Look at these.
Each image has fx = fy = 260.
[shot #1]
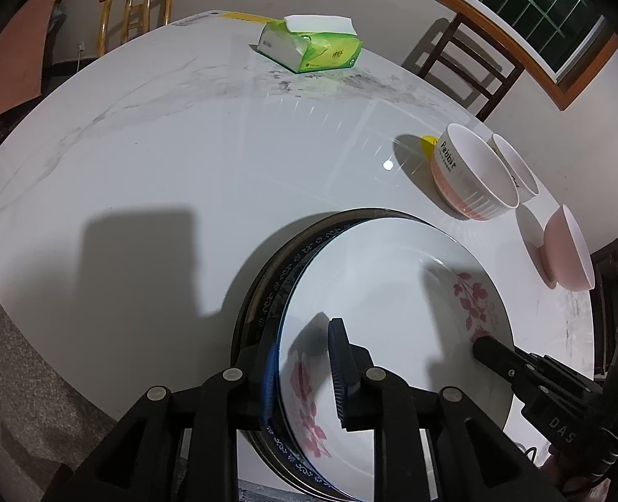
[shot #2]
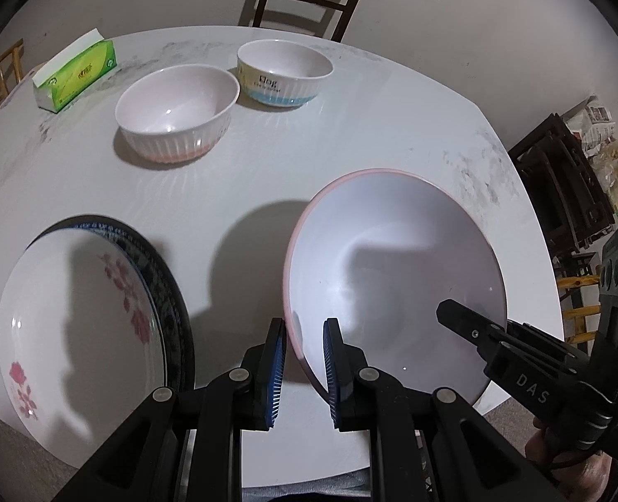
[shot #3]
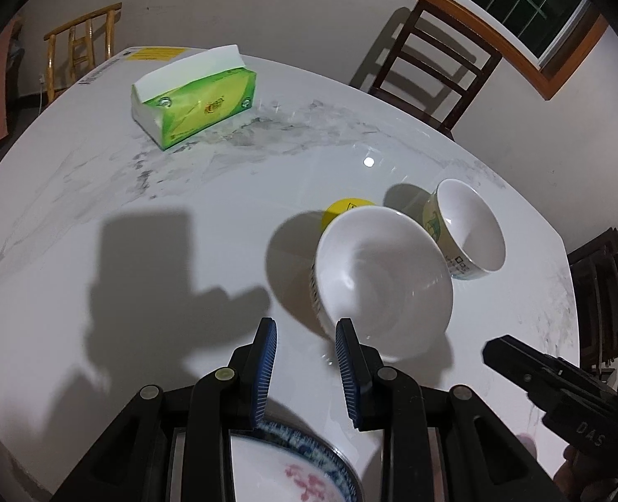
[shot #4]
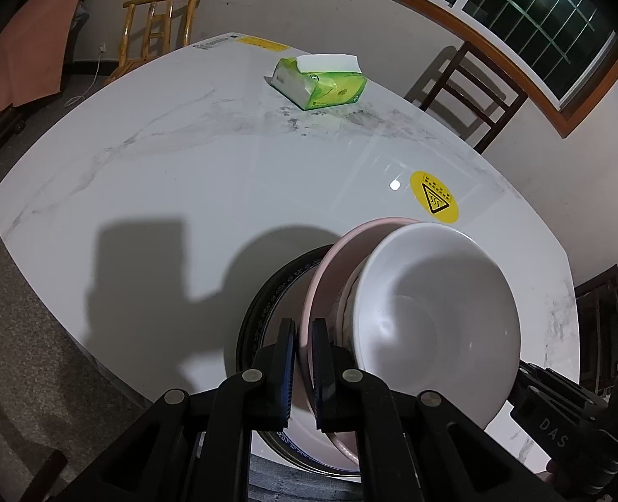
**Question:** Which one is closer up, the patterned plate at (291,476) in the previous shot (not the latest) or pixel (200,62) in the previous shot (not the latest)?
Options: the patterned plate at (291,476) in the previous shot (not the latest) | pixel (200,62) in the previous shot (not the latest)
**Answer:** the patterned plate at (291,476) in the previous shot (not the latest)

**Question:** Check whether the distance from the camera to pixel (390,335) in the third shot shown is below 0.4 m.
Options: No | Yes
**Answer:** Yes

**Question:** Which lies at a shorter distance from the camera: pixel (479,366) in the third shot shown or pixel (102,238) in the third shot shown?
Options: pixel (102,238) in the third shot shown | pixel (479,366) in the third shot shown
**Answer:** pixel (102,238) in the third shot shown

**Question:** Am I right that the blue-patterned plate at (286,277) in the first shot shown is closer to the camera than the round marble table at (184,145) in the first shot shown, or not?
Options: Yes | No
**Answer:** Yes

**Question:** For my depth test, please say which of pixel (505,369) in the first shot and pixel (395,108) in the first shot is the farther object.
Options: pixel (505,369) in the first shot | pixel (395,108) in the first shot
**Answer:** pixel (395,108) in the first shot

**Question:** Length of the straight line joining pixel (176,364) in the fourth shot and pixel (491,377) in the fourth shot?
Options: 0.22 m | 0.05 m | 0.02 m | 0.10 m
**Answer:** 0.22 m

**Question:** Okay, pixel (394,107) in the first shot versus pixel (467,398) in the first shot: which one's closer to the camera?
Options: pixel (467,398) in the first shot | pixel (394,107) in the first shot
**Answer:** pixel (467,398) in the first shot

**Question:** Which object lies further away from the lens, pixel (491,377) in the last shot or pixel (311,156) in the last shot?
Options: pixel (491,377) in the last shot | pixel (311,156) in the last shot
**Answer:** pixel (311,156) in the last shot

